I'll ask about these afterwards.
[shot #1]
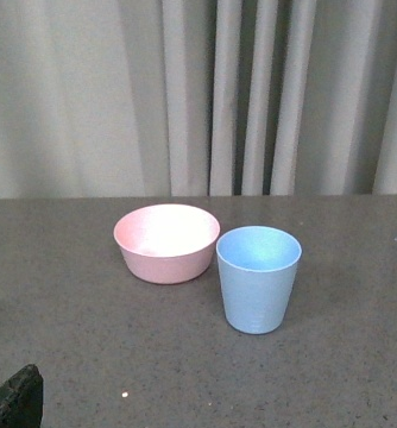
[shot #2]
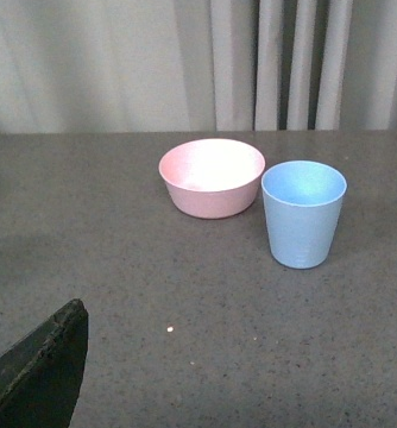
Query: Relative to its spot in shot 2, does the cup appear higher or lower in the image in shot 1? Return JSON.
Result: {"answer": "lower"}
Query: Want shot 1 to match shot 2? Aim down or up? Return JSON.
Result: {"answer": "down"}
